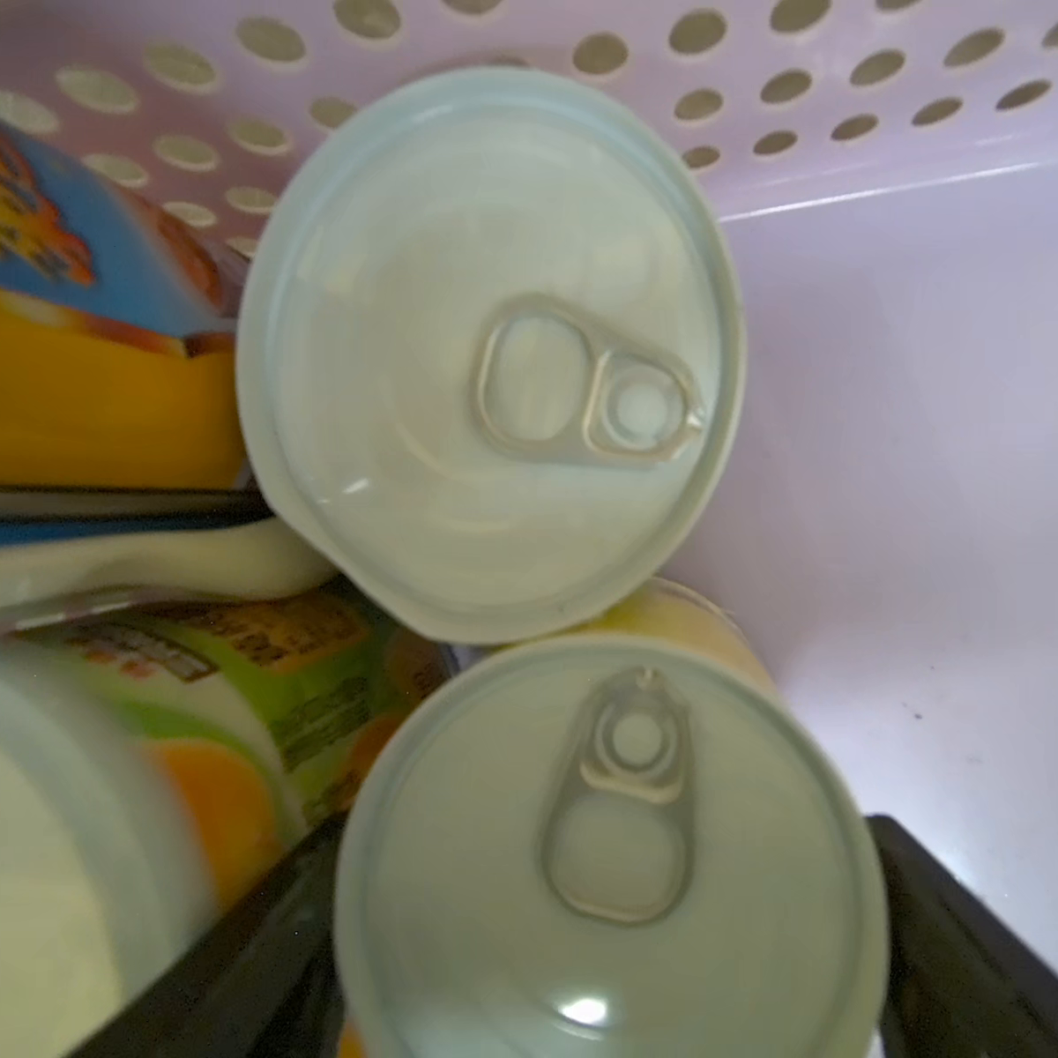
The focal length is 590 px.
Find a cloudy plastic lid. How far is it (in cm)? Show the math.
Position in the image: (490, 365)
Endpoints: (320, 548), (671, 151)
Size in the image = sqrt((671 - 320)^2 + (548 - 151)^2) = 530 px
True size: about 7.3 cm
Depth = focal length * true size / size in the image = 590 * 7.3 / 530 = 8.1 cm
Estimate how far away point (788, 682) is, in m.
0.14
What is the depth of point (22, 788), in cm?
6.7
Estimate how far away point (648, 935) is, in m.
0.08
